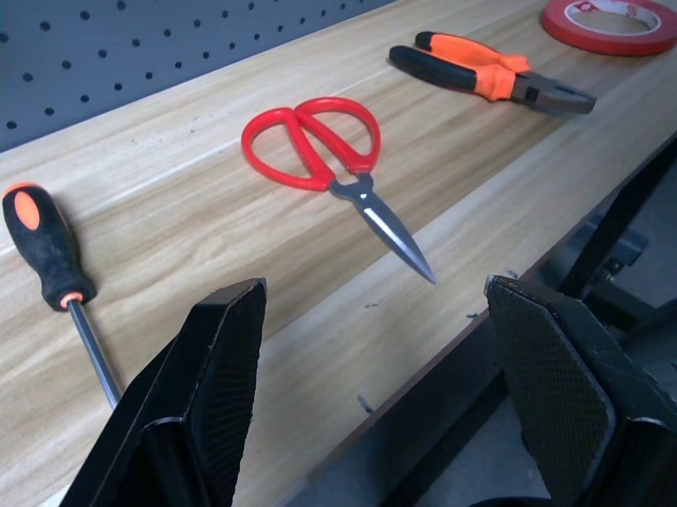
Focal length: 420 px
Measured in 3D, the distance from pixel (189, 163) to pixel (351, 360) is 17.4 centimeters.
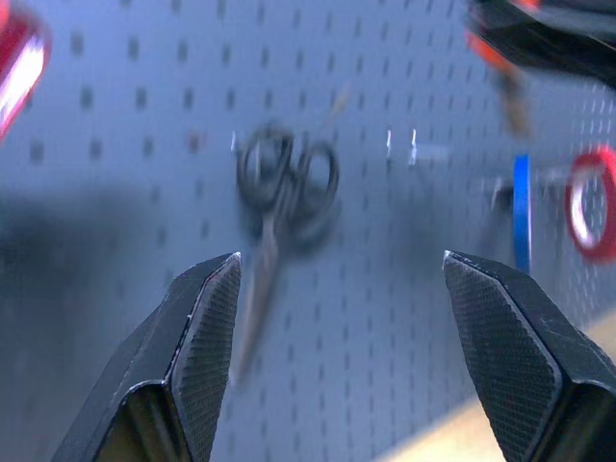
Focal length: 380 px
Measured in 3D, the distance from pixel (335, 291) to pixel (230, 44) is 18.3 centimeters.
